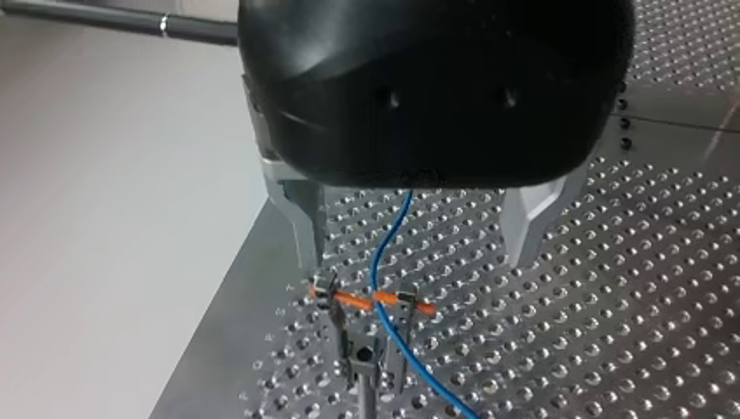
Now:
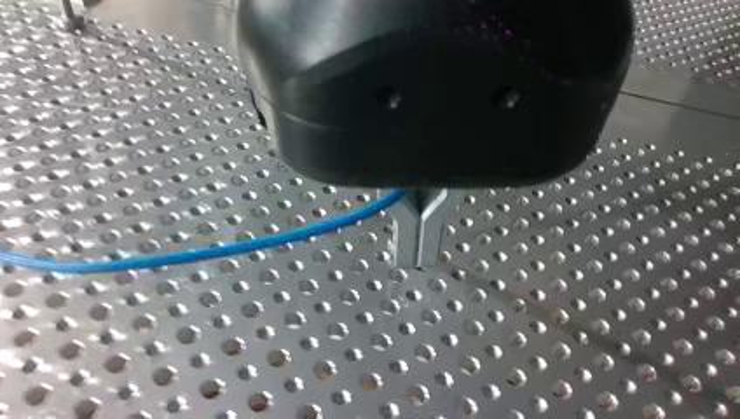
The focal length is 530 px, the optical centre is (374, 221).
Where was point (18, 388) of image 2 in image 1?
out of view
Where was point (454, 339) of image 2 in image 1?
out of view
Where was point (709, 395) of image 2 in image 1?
out of view
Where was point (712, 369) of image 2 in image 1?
out of view
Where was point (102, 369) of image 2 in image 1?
out of view
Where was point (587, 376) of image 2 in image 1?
out of view
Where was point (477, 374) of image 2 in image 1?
out of view
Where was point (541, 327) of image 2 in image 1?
out of view
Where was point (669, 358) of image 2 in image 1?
out of view
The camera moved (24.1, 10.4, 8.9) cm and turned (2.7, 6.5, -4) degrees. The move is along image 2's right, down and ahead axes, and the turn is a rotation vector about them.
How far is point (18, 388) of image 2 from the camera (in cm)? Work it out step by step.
Same point in image 1: out of view, so can't triangulate
Depth by eye ≈ 20.3 cm
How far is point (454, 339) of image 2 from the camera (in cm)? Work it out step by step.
Same point in image 1: out of view, so can't triangulate
Depth by eye ≈ 24.3 cm
